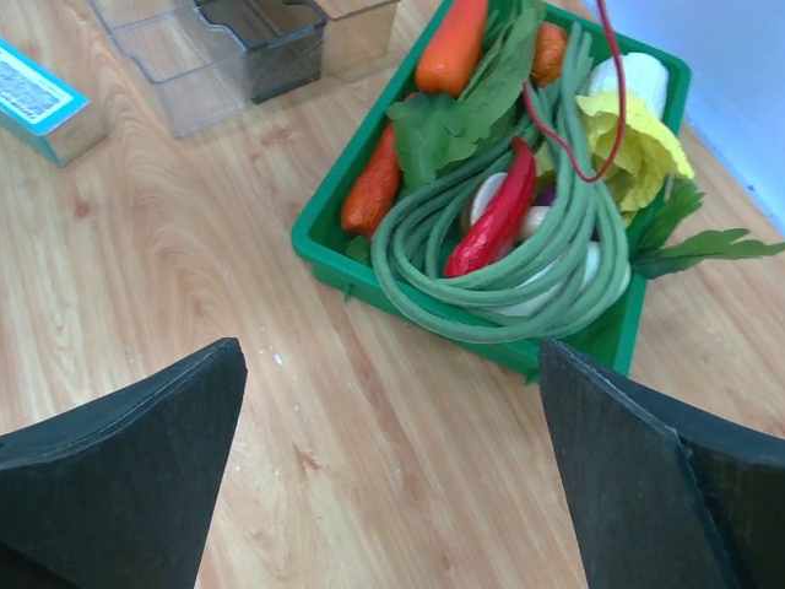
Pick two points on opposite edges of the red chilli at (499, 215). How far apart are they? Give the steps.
Actual span ≈ 2.9 cm
Opposite edges: (486, 209), (520, 227)
Span in the image = √((520 − 486)² + (227 − 209)²) = 38 px
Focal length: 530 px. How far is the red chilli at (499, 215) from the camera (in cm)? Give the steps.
Depth = focal length × actual span ÷ span in the image = 530 × 2.9 ÷ 38 = 40.4 cm
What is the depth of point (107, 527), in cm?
8.1
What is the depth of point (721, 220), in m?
0.51
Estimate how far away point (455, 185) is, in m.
0.43
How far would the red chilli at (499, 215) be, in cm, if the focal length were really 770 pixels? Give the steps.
Depth = focal length × actual span ÷ span in the image = 770 × 2.9 ÷ 38 = 58.8 cm
